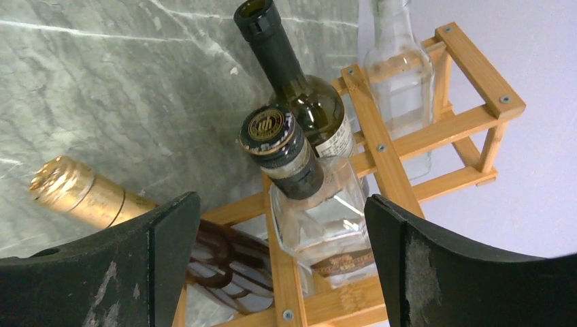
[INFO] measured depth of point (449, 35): 0.294 meters
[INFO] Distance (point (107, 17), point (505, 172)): 0.522 meters
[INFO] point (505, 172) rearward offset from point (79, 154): 0.230 meters
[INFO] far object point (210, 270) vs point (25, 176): point (210, 270)
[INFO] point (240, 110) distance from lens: 0.321 meters
